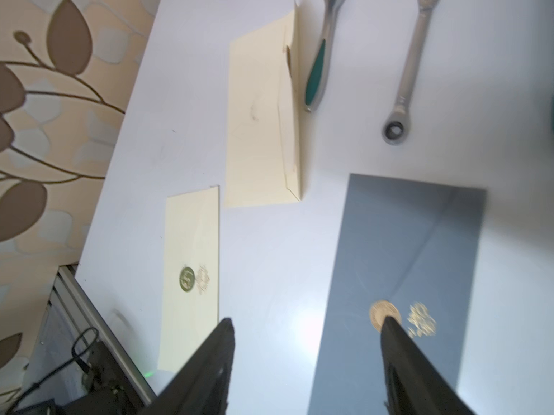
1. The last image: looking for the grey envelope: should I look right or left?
Right.
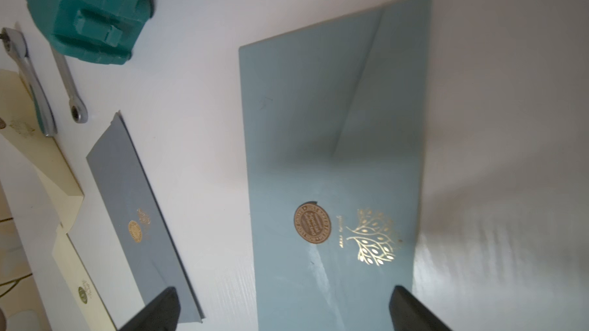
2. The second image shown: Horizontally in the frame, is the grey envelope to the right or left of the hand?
Left.
